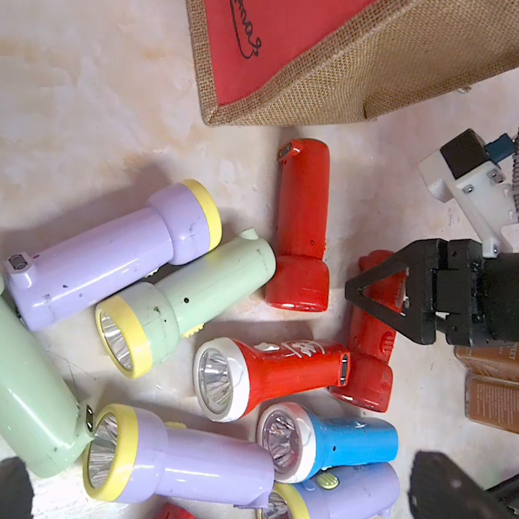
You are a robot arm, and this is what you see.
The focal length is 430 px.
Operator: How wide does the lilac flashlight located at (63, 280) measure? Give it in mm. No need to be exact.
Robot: 34 mm
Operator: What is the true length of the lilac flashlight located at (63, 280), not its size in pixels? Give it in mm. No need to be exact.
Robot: 119 mm
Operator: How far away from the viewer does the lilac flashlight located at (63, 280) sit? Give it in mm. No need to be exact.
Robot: 223 mm
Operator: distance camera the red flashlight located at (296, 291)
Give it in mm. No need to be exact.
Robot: 302 mm
